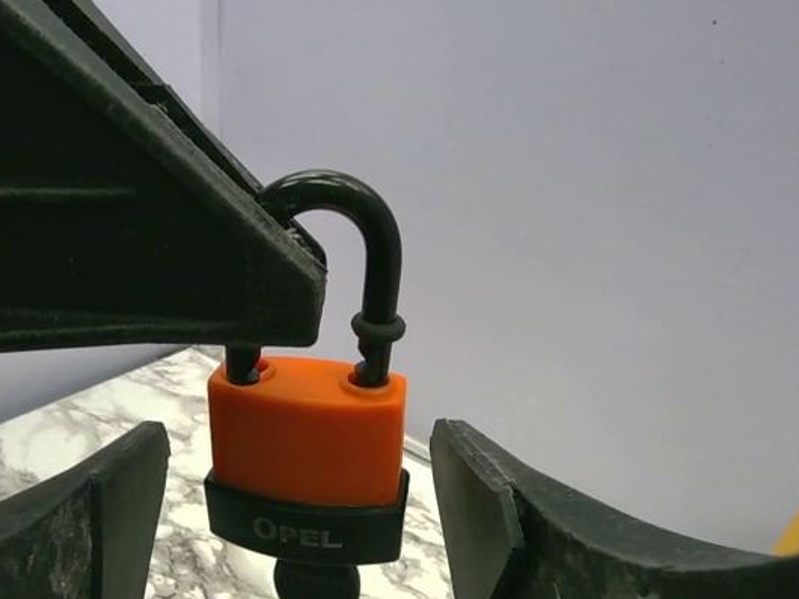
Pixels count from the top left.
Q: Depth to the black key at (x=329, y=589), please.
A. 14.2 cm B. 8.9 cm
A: A.
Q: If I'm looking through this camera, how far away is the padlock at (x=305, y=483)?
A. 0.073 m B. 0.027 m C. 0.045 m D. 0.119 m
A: D.
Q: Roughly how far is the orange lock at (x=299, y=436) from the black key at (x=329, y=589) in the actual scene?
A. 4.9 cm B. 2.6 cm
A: A.
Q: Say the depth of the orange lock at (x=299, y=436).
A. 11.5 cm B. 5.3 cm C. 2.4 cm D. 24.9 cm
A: A.
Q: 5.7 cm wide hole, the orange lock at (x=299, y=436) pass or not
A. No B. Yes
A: B.
